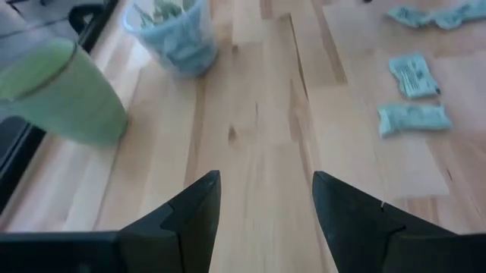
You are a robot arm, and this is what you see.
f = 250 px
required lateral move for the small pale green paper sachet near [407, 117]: Right.
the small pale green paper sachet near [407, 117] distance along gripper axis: 11.4 cm.
